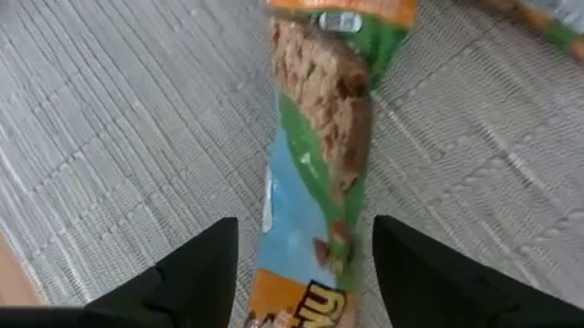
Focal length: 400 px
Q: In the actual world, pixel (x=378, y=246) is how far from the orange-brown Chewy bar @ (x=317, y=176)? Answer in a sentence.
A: That's roughly 24mm.
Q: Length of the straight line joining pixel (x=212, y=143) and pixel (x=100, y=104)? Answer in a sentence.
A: I'd say 46mm.
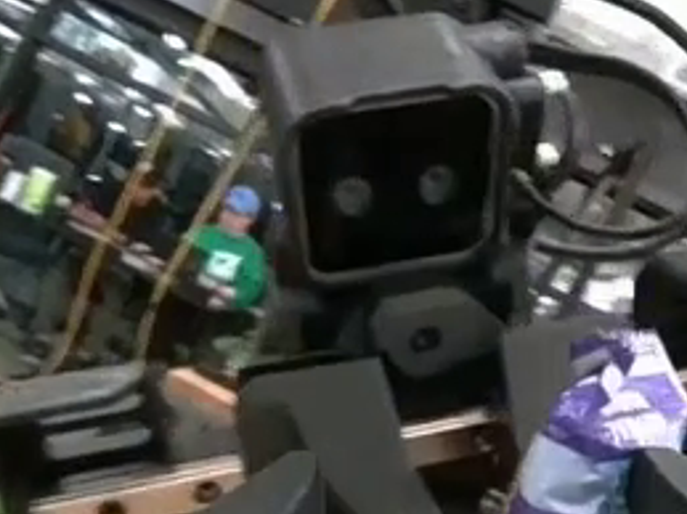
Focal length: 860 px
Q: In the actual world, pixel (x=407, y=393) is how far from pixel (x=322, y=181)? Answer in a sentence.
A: That's roughly 50mm.
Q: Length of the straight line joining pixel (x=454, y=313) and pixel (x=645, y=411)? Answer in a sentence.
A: I'd say 83mm.
